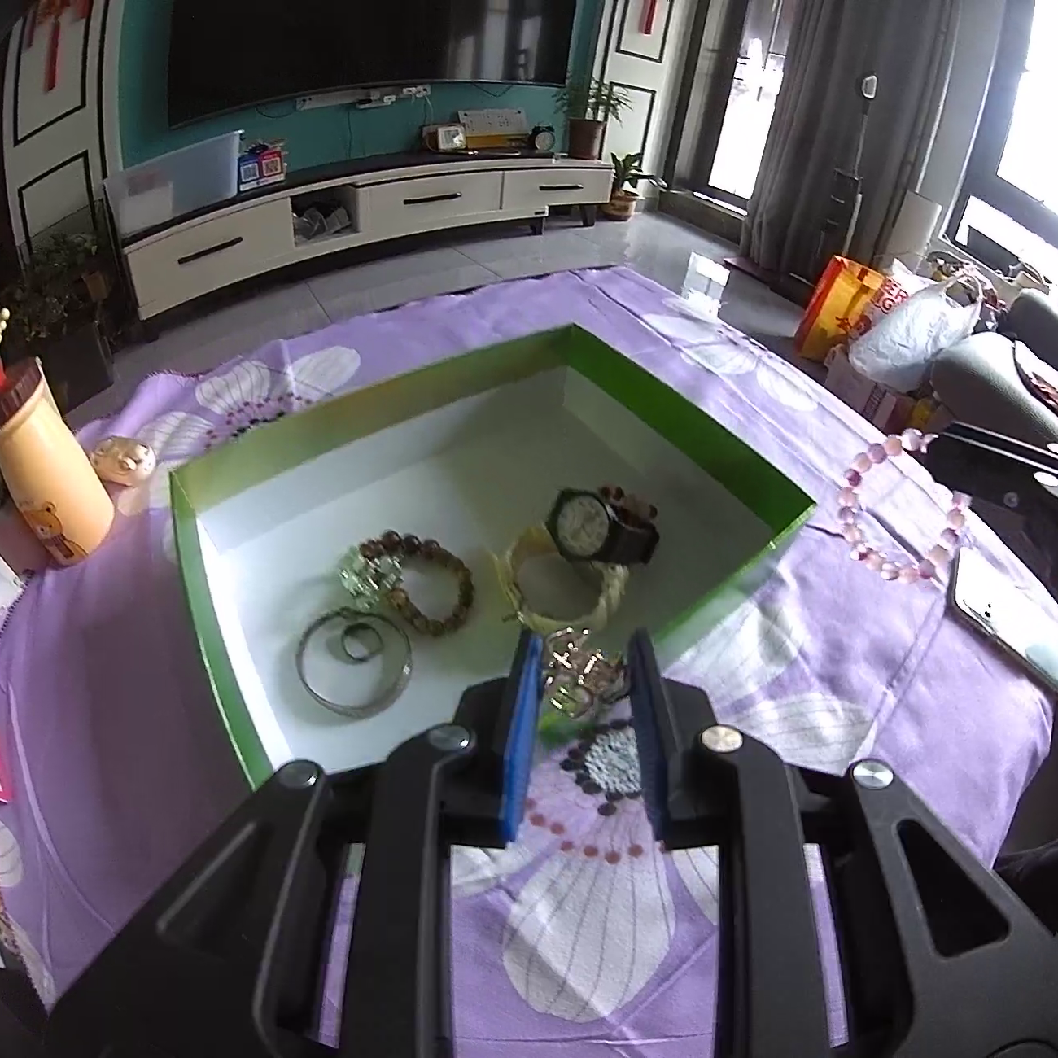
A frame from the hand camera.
Slicing the image top to bottom at a point between the black watch and the phone, would the black watch be in the left or right half?
left
Which half, top or bottom, does the phone occupy after the frame is given a three-quarter turn clockwise?
top
